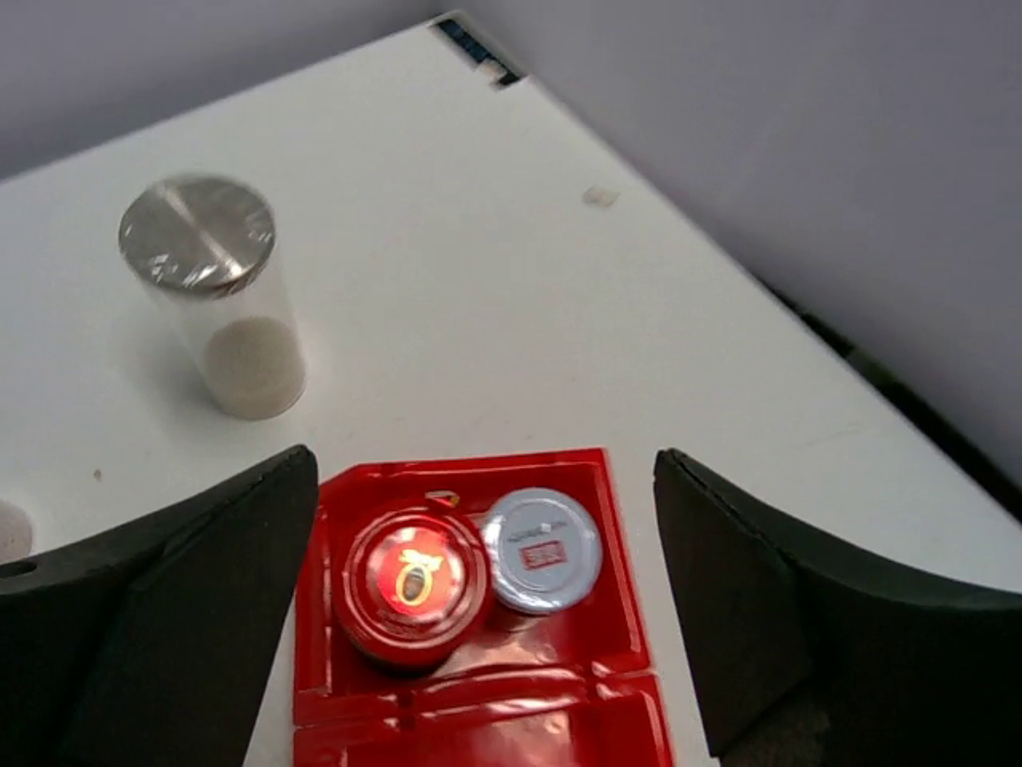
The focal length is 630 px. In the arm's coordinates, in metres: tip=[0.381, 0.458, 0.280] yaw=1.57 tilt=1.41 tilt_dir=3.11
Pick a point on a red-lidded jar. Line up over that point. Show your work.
Red-lidded jar: at (412, 598)
Going straight down, the gripper lands at: (446, 579)
Offset right in the image: about -0.012 m
Offset up in the image: about -0.008 m
Image right, in the arm's axes = (cos(yaw), sin(yaw)) = (cos(1.57), sin(1.57)) = (0.001, 1.000)
Image up, in the arm's axes = (-sin(yaw), cos(yaw)) = (-1.000, 0.001)
Move = offset right * image right + offset up * image up = -0.012 * (0.001, 1.000) + (-0.008) * (-1.000, 0.001) = (0.008, -0.012) m
Target = tip + move = (0.381, 0.458) + (0.008, -0.012) = (0.389, 0.446) m
Length of the move = sqrt(0.008^2 + (-0.012)^2) = 0.014 m
Lined up before moving (within 0.02 m)? 0.014 < 0.02, so yes
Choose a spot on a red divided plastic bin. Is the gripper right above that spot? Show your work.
Red divided plastic bin: at (559, 687)
Going straight down, the gripper lands at: (446, 579)
Offset right in the image: about 0.061 m
Offset up in the image: about -0.035 m
Image right, in the arm's axes = (cos(yaw), sin(yaw)) = (cos(1.57), sin(1.57)) = (0.001, 1.000)
Image up, in the arm's axes = (-sin(yaw), cos(yaw)) = (-1.000, 0.001)
Move = offset right * image right + offset up * image up = 0.061 * (0.001, 1.000) + (-0.035) * (-1.000, 0.001) = (0.035, 0.061) m
Target = tip + move = (0.381, 0.458) + (0.035, 0.061) = (0.416, 0.519) m
Length of the move = sqrt(0.035^2 + 0.061^2) = 0.070 m
Lined up (within 0.02 m)? 0.070 >= 0.02, so no
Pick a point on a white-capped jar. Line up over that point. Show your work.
White-capped jar: at (197, 238)
Going straight down, the gripper lands at: (446, 579)
Offset right in the image: about -0.125 m
Offset up in the image: about 0.144 m
Image right, in the arm's axes = (cos(yaw), sin(yaw)) = (cos(1.57), sin(1.57)) = (0.001, 1.000)
Image up, in the arm's axes = (-sin(yaw), cos(yaw)) = (-1.000, 0.001)
Move = offset right * image right + offset up * image up = -0.125 * (0.001, 1.000) + 0.144 * (-1.000, 0.001) = (-0.144, -0.125) m
Target = tip + move = (0.381, 0.458) + (-0.144, -0.125) = (0.237, 0.333) m
Length of the move = sqrt((-0.144)^2 + (-0.125)^2) = 0.191 m
Lined up before moving (within 0.02 m)? 0.191 >= 0.02, so no
